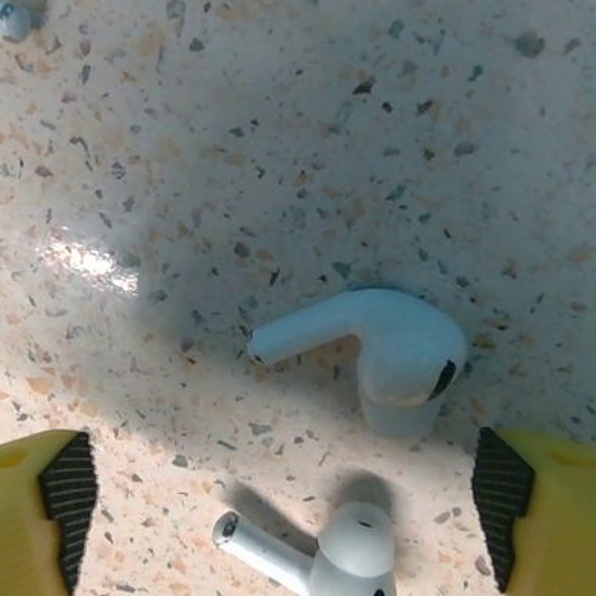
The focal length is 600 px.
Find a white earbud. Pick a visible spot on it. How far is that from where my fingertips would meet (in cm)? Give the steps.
Where the fingertips would meet: pixel (283, 459), depth ≈ 9.3 cm
White earbud: pixel (351, 566), depth ≈ 9.7 cm
Forward = object depth - fingertip depth = 9.7 - 9.3 = 0.4 cm
Right of the fingertips ≈ 1.1 cm
Down from the fingertips ≈ 1.9 cm
Total distance = √(forward² + right² + down²) = √(0.4² + 1.1² + 1.9²) = 2.2 cm
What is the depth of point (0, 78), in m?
0.098
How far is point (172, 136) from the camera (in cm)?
9.5
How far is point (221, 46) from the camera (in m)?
0.089
